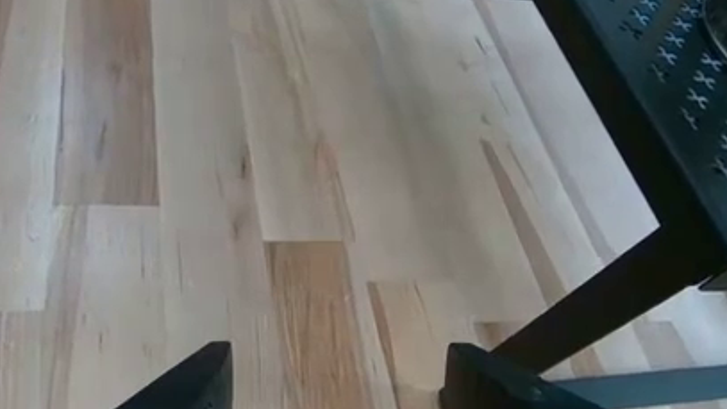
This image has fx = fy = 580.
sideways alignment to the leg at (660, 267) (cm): right by 7
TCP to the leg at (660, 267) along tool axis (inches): 1
